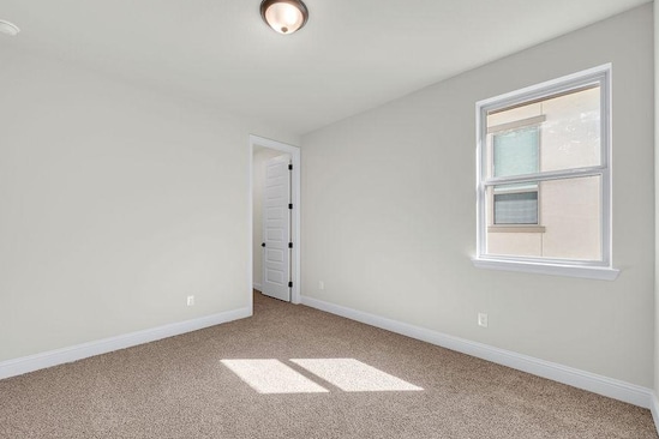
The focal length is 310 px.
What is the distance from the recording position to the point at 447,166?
310 centimetres

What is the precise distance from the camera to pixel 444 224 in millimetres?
3104

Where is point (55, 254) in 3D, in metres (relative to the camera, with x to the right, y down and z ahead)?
(-2.39, 0.31, 2.64)

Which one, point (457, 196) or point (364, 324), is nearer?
point (457, 196)

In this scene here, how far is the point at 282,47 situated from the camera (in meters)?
2.53

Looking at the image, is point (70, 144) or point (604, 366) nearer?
point (604, 366)

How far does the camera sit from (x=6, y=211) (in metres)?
2.42

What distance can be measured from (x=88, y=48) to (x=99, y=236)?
162 centimetres

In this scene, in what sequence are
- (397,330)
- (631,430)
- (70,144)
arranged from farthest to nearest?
1. (397,330)
2. (70,144)
3. (631,430)

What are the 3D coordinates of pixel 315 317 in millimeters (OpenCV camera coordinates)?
(-198, 1323, 4078)

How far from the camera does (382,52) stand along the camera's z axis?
2627mm

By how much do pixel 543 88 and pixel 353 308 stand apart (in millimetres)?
3046

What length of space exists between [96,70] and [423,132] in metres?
3.24

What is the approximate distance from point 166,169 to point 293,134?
6.59 ft

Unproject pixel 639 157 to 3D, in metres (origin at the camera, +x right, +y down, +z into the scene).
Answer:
(2.08, -0.41, 2.10)

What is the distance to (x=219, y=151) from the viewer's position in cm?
381

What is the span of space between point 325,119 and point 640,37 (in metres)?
3.00

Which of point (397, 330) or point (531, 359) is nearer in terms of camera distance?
point (531, 359)

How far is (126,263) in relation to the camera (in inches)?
120

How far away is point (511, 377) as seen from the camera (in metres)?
2.44

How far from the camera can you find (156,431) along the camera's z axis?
5.72ft

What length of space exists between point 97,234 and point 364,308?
118 inches

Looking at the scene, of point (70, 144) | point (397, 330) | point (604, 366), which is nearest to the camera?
point (604, 366)
